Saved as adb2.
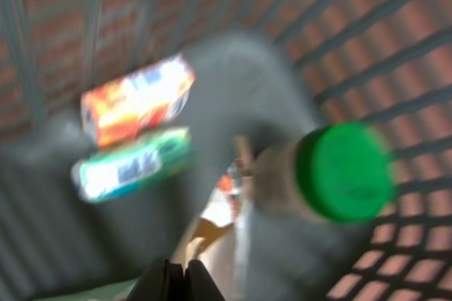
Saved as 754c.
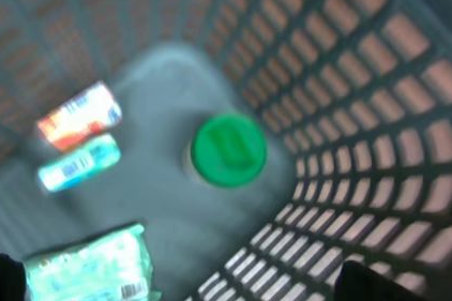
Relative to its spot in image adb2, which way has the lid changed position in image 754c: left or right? left
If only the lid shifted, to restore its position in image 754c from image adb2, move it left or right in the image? left
